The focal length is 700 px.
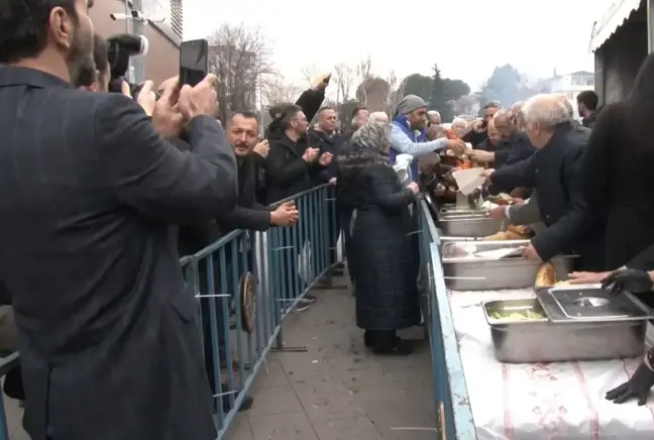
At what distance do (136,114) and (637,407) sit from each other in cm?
160

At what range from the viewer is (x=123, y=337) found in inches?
66.8

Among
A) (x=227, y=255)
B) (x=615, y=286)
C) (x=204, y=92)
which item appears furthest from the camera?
(x=227, y=255)

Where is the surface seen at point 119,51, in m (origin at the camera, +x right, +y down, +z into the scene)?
(-0.77, -0.62, 2.59)

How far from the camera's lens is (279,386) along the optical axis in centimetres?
501

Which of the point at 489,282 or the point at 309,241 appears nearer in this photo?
the point at 489,282

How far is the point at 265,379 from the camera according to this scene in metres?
5.13

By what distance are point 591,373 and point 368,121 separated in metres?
3.70

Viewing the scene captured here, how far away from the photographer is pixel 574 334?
231cm

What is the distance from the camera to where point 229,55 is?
37812 millimetres

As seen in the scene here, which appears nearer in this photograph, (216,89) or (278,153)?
(216,89)

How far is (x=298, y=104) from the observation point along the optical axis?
25.5 ft

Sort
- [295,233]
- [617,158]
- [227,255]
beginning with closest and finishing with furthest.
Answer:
[617,158] → [227,255] → [295,233]

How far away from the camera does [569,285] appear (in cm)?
284

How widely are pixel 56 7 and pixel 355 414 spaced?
11.3ft

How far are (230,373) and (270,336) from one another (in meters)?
1.34

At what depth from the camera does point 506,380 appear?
7.29 ft

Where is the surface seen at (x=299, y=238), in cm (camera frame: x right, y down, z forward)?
(-26, 18, 664)

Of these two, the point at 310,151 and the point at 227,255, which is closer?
the point at 227,255

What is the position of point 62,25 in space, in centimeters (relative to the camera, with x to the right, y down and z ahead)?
(-63, -46, 166)

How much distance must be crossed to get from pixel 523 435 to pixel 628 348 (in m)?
0.57

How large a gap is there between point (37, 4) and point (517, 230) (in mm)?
3220

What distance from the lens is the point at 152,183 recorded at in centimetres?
161
